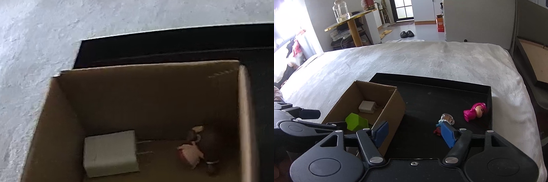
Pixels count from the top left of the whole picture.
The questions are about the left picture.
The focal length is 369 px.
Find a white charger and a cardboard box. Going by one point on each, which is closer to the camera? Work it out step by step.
White charger: at (110, 153), depth ≈ 30.0 cm
Cardboard box: at (246, 157), depth ≈ 20.2 cm
Compare the depths: 20.2 < 30.0
Answer: cardboard box
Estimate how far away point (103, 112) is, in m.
0.302
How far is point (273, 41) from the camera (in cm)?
34.9
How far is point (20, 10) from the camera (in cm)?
55.9
